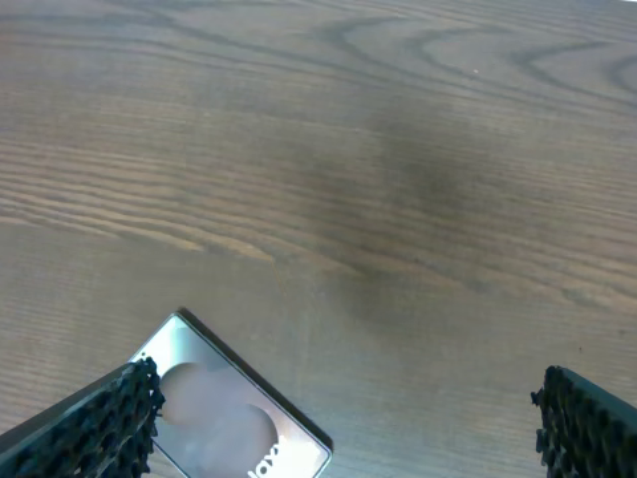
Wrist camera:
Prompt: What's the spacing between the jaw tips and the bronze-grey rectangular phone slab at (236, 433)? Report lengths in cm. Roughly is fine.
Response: 25 centimetres

